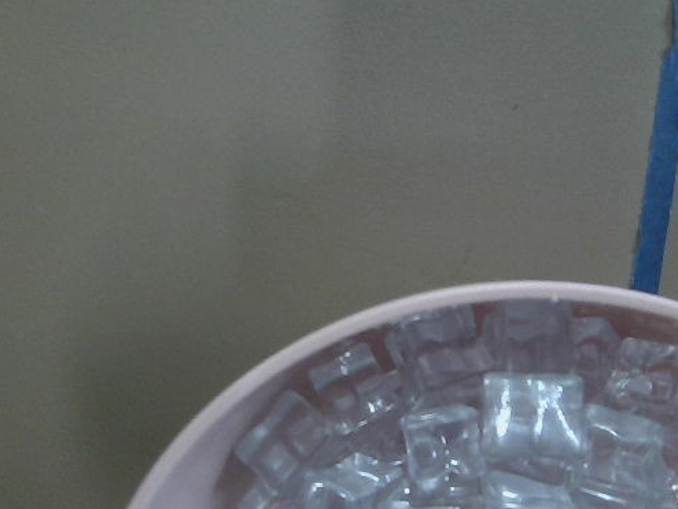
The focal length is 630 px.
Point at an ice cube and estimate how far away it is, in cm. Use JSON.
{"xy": [446, 463], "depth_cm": 17.4}
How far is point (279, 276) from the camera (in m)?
0.229
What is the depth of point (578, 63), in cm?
21.5
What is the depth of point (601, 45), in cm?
21.4
